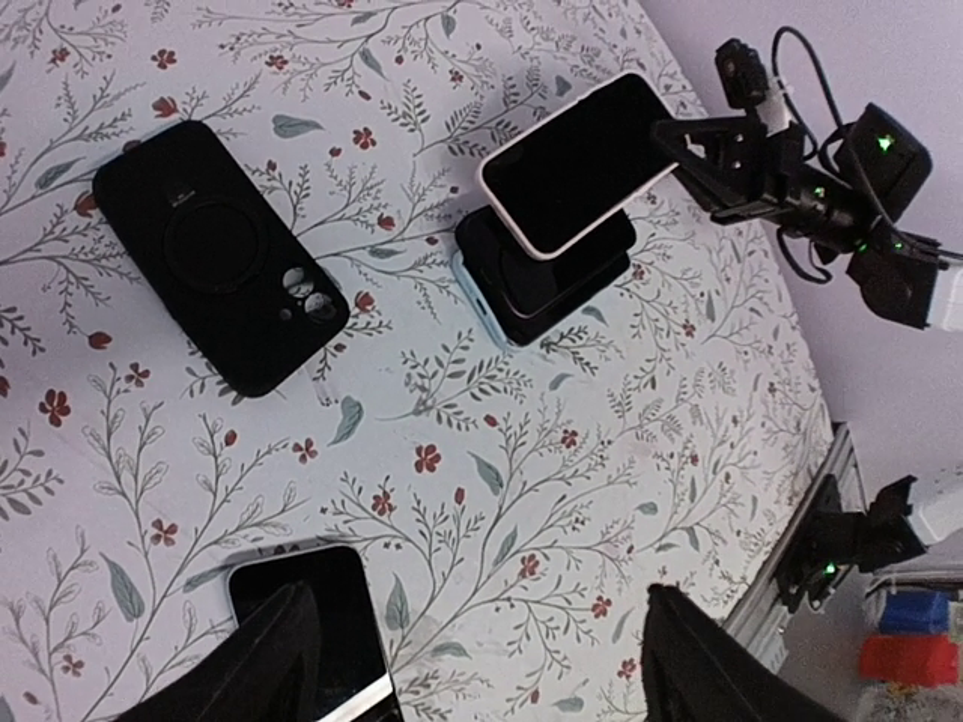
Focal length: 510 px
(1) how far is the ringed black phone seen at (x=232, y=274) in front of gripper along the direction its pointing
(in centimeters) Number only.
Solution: 16.4
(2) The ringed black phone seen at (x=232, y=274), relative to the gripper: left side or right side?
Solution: left
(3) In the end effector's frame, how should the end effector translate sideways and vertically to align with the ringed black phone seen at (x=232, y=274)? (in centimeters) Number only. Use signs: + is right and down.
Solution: (-12.2, -2.3)
